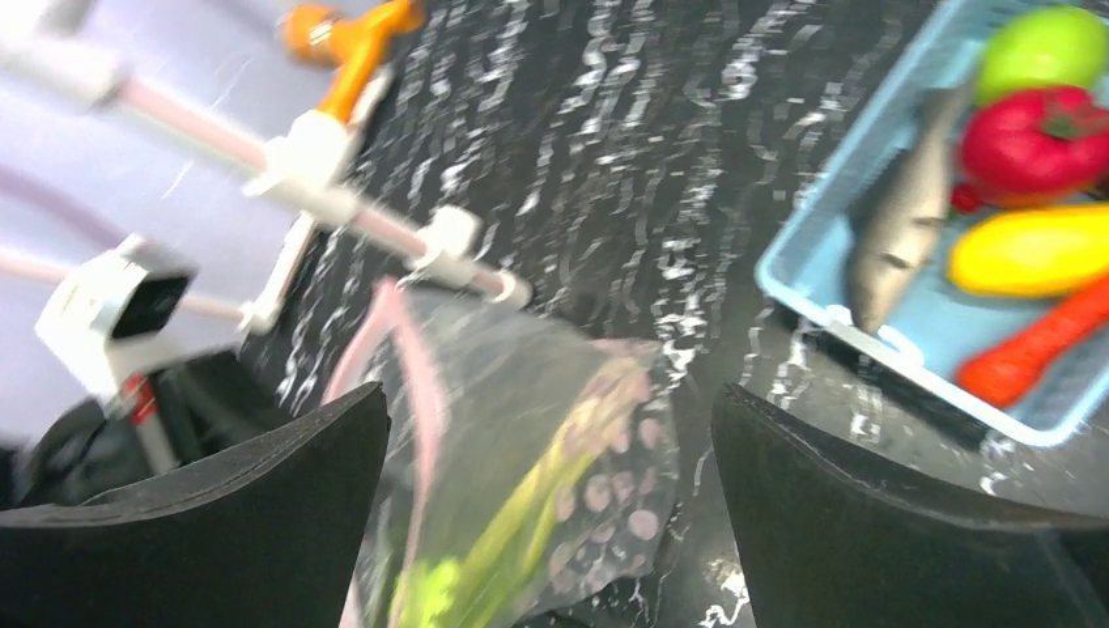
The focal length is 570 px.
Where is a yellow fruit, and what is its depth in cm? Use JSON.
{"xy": [1033, 254], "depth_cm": 37.9}
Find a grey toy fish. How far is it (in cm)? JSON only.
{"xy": [899, 238], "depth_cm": 42.5}
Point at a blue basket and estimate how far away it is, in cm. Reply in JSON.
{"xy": [944, 323], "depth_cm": 43.6}
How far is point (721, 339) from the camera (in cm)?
51.6
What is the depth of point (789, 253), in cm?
45.1
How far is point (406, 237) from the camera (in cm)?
43.2
